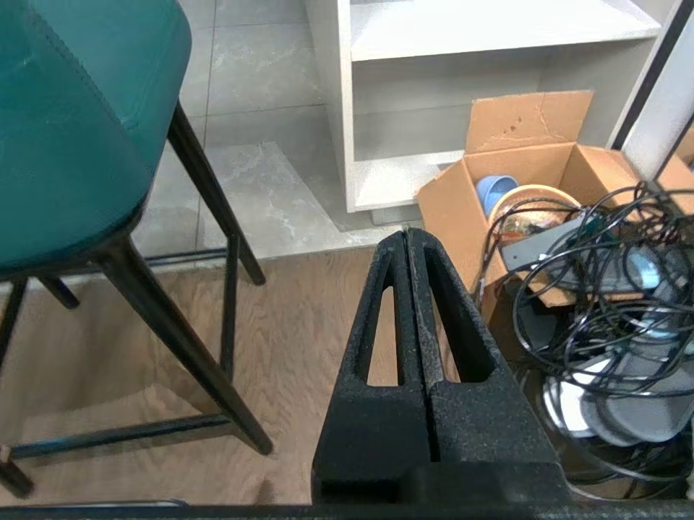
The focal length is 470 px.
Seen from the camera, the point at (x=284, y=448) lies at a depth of 826 millimetres.
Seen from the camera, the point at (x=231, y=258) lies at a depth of 859 millimetres.
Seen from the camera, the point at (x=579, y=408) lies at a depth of 561 millimetres.
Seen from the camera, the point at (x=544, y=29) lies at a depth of 794 millimetres.
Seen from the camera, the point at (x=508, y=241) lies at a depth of 841 millimetres.
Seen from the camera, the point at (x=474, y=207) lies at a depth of 860 millimetres.
